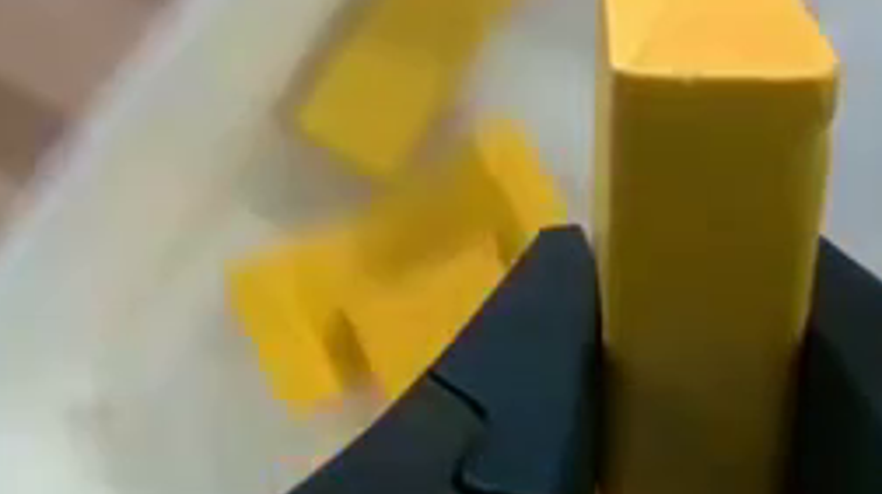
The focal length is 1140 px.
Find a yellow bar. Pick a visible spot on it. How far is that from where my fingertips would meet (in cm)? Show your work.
Where the fingertips would meet: at (669, 275), depth ~ 10.9 cm
Yellow bar: at (712, 113), depth ~ 7.3 cm
Forward = object depth - fingertip depth = 7.3 - 10.9 = -3.6 cm
Right of the fingertips ~ -0.1 cm
Down from the fingertips ~ -1.6 cm
Total distance = sqrt(forward**2 + right**2 + down**2) = sqrt((-3.6)**2 + (-0.1)**2 + (-1.6)**2) = 3.9 cm
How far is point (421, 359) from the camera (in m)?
0.211
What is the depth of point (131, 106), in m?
0.160
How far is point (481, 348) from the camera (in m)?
0.079
